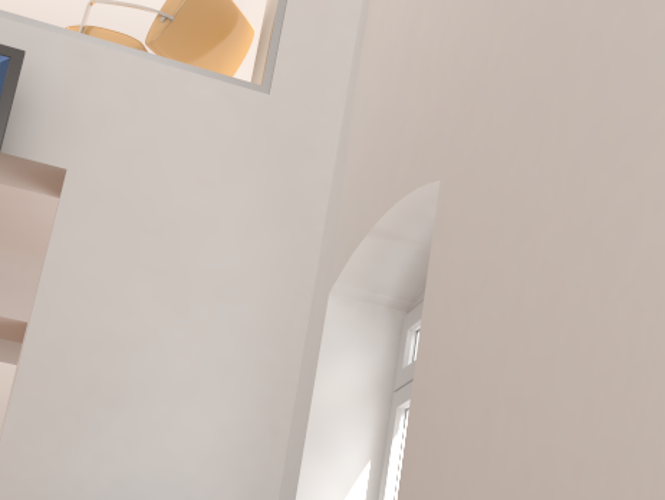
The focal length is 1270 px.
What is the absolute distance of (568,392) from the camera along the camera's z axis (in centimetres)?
275

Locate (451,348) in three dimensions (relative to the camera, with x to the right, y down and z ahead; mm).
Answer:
(339, 280, 3604)

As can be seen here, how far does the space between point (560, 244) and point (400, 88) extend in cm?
209

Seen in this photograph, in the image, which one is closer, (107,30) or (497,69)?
(497,69)

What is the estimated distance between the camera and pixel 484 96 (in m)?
3.89

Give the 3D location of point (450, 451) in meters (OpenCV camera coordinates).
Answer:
(0.32, 0.54, 3.40)

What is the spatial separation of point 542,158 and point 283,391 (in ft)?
8.05

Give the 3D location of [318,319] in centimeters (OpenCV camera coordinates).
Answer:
(-6, 29, 540)

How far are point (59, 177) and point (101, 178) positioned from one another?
0.20 metres

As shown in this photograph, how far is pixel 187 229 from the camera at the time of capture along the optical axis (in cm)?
556

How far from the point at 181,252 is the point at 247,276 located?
297 mm

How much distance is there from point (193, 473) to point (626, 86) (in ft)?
9.74

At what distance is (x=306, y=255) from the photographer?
5679 millimetres

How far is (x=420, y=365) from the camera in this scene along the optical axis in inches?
152

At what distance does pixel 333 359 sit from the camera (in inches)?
206

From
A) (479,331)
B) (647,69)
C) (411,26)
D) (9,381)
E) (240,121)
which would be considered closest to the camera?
(647,69)

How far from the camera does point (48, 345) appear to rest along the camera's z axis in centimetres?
524

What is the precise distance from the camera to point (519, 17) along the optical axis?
3747mm

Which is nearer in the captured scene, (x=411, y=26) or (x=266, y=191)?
(x=411, y=26)

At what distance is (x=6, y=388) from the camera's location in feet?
37.6

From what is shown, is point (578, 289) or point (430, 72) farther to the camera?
point (430, 72)

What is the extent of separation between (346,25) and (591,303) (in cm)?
359

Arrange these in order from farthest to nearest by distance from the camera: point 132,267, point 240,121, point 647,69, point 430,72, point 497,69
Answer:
point 240,121 > point 132,267 > point 430,72 > point 497,69 > point 647,69
